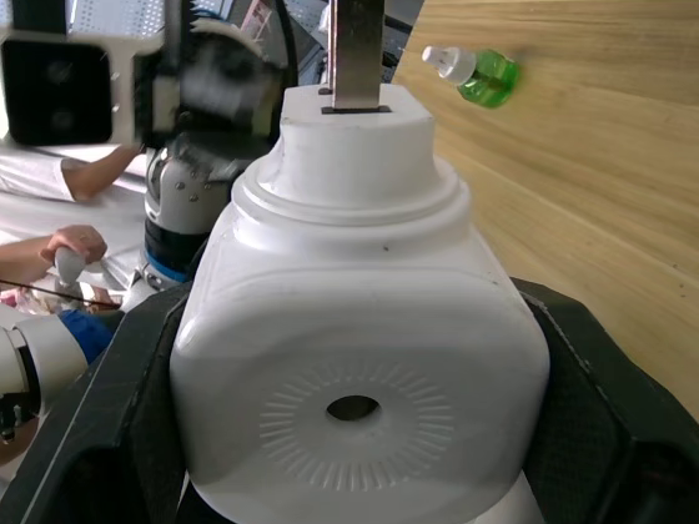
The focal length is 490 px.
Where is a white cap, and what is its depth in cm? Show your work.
Position in the image: (456, 64)
Endpoints: (425, 48), (472, 73)
Size in the image = sqrt((472 - 425)^2 + (73 - 48)^2) = 53 px
Actual size: about 4.6 cm
Distance = focal length * actual size / size in the image = 490 * 4.6 / 53 = 42.5 cm
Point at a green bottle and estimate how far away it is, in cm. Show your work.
Position in the image: (483, 76)
Endpoints: (427, 49), (511, 90)
Size in the image = sqrt((511 - 427)^2 + (90 - 49)^2) = 93 px
Actual size: about 8.0 cm
Distance = focal length * actual size / size in the image = 490 * 8.0 / 93 = 42.2 cm
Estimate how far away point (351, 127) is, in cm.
6.3
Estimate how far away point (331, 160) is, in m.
0.065
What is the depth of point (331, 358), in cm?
6.7
